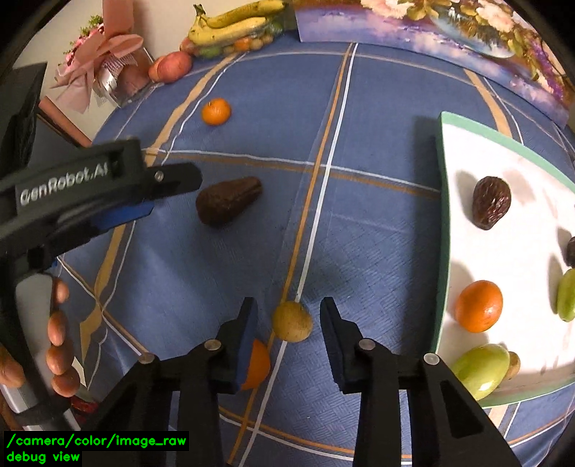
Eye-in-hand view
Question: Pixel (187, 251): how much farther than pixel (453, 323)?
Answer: About 0.066 m

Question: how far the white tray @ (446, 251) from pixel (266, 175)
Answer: About 0.152 m

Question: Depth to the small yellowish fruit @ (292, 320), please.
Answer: About 0.126 m

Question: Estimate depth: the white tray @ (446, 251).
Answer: About 0.111 m

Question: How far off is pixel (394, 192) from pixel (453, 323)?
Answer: About 0.108 m

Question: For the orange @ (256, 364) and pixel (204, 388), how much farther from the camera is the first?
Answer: About 0.064 m

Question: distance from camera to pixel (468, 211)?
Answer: About 0.131 m

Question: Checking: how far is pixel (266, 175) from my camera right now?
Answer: About 0.184 m

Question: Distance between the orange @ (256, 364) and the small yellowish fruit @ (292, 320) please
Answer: About 0.035 m

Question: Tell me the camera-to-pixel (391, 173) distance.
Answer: About 0.159 m

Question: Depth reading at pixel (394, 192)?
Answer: About 0.154 m

